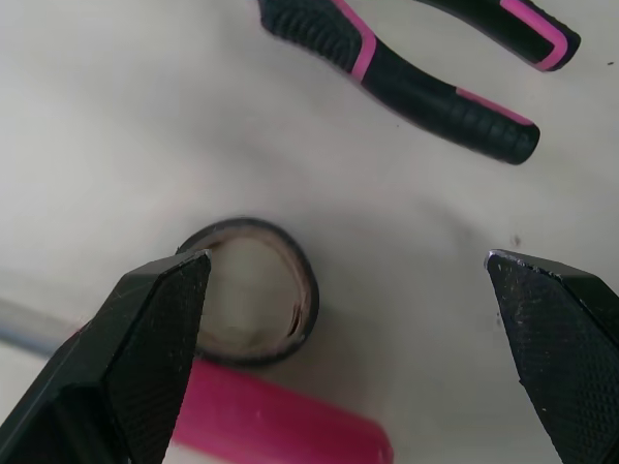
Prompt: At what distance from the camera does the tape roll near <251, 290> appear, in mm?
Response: Close to 113 mm.

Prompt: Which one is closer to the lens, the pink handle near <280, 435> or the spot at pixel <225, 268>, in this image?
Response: The pink handle near <280, 435> is the nearer one.

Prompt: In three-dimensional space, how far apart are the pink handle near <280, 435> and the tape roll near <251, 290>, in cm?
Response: About 3.8 cm, straight-line.

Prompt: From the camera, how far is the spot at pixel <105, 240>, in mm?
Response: About 113 mm.

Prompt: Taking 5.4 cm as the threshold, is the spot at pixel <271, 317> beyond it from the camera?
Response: Yes.

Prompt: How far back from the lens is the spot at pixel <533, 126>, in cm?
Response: Looks like 12.1 cm.

